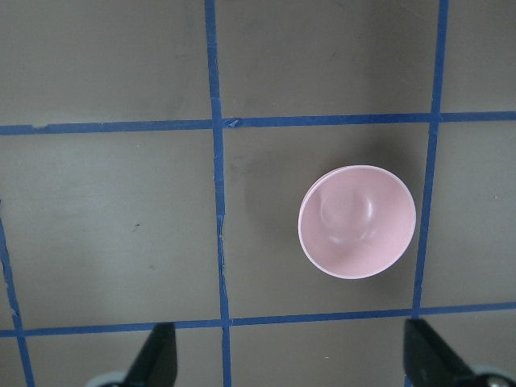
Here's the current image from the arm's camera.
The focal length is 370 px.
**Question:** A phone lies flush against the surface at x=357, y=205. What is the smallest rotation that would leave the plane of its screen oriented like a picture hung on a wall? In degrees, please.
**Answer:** 84

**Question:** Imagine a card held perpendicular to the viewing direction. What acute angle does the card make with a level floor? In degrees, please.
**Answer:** 15

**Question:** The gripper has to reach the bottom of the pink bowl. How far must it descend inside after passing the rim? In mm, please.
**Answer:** 50

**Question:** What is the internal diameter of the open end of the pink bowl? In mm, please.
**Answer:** 112

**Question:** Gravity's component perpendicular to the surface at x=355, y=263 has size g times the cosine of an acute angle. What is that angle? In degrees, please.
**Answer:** 71

